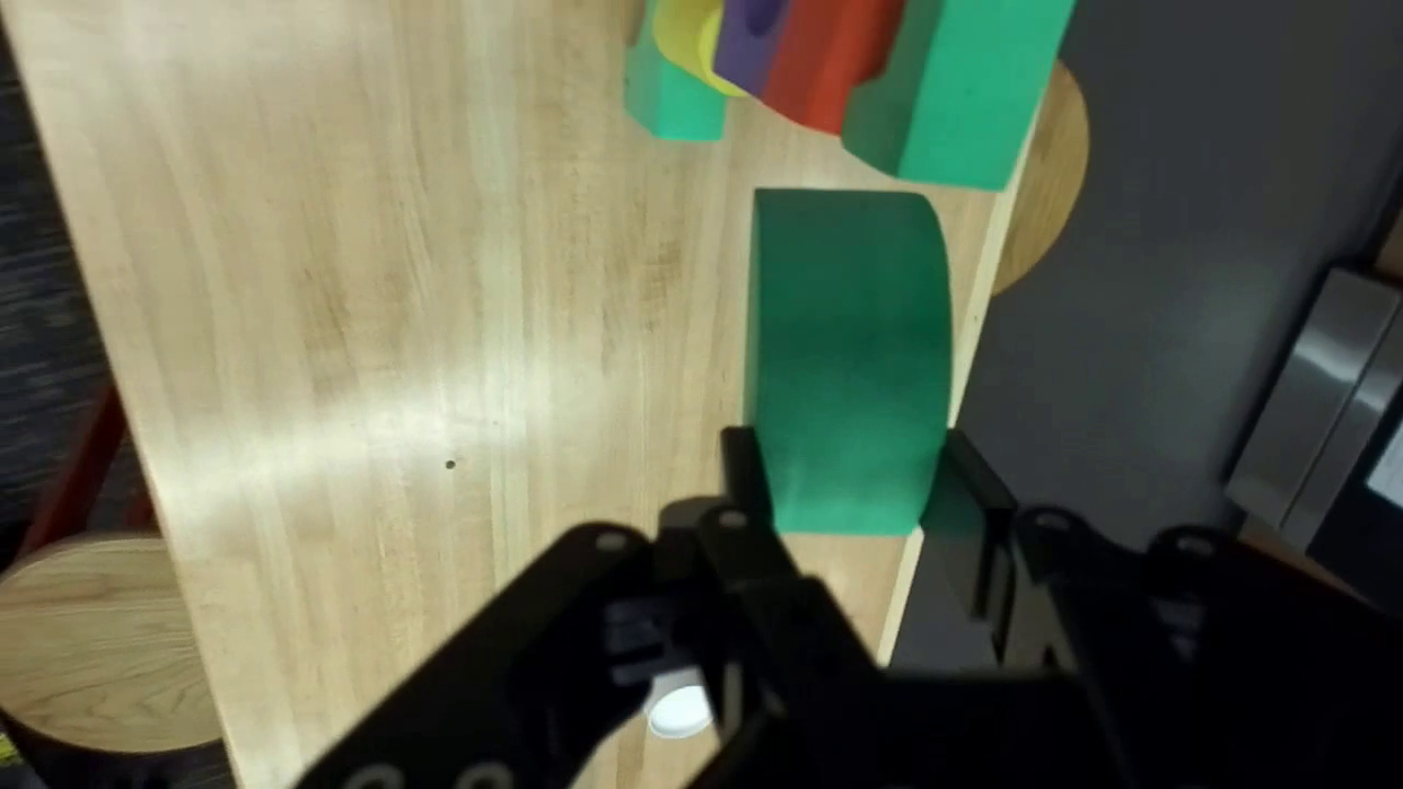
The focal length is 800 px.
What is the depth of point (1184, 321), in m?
2.38
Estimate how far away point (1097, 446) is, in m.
2.52
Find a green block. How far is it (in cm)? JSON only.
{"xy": [850, 357], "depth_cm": 16.1}
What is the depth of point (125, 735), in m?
0.99
